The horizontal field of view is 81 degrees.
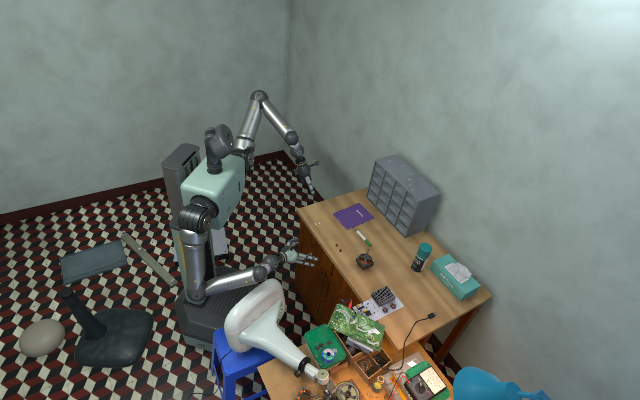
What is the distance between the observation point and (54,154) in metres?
2.765

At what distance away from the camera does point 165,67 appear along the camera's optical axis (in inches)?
109.32

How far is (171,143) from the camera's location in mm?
3190

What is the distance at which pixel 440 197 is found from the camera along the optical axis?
209.7 centimetres

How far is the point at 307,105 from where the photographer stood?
316.7cm

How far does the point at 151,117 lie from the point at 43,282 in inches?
55.29

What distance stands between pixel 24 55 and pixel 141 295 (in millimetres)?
1688

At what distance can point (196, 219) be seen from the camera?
149.7cm

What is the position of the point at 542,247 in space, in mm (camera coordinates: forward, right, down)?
(1639, 979, 209)

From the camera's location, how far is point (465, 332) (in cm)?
221.5

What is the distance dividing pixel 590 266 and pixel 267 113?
159.8 cm

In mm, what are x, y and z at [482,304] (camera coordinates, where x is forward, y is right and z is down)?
(1990, 868, 558)

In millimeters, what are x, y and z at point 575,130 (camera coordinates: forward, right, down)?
(1396, 958, -261)

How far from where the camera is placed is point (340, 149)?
2892 millimetres

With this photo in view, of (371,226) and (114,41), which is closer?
(371,226)

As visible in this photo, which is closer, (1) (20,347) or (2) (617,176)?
(2) (617,176)

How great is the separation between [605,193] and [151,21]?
2765mm

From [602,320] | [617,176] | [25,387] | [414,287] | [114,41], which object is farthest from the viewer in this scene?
[114,41]

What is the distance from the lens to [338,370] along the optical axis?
5.450 ft

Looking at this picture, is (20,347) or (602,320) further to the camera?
(20,347)

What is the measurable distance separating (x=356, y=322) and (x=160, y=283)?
161.3 cm

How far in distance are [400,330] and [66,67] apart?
8.641ft

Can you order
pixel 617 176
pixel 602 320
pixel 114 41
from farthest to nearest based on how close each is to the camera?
pixel 114 41 > pixel 602 320 > pixel 617 176
